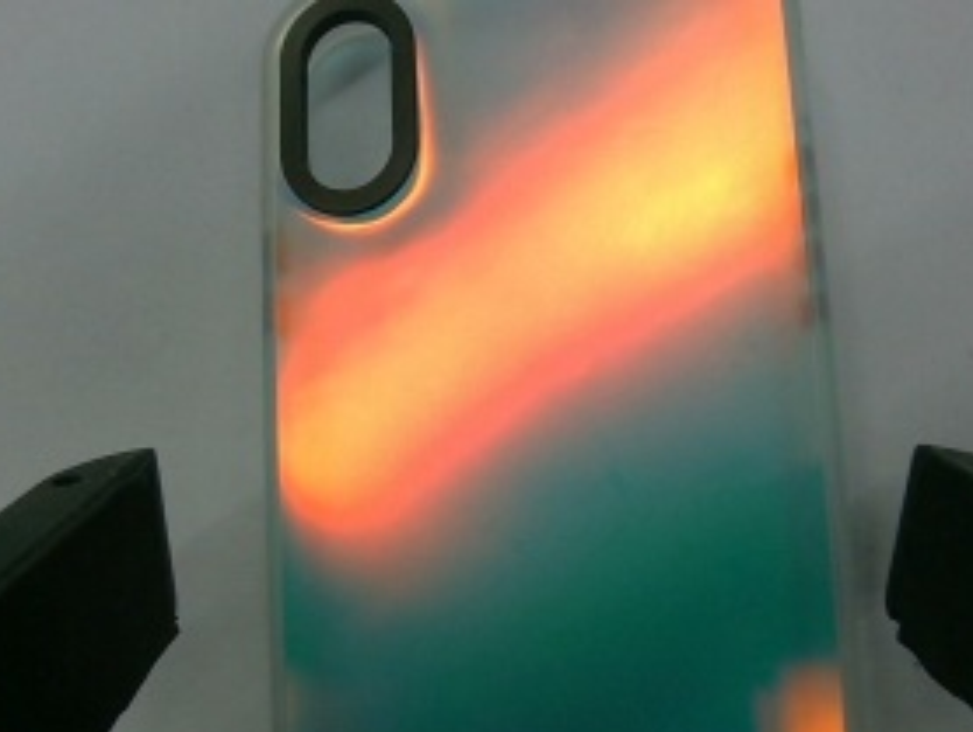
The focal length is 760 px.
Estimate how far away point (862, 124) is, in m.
0.108
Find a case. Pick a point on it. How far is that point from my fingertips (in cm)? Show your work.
Where the fingertips would meet: at (533, 471), depth: about 11.4 cm
Case: at (547, 369), depth: about 10.9 cm
Forward = object depth - fingertip depth = 10.9 - 11.4 = -0.5 cm
Right of the fingertips: about 0.2 cm
Down from the fingertips: about -1.5 cm
Total distance = sqrt(forward^2 + right^2 + down^2) = sqrt((-0.5)^2 + 0.2^2 + (-1.5)^2) = 1.6 cm
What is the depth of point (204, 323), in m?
0.116
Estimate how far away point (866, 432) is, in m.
0.104
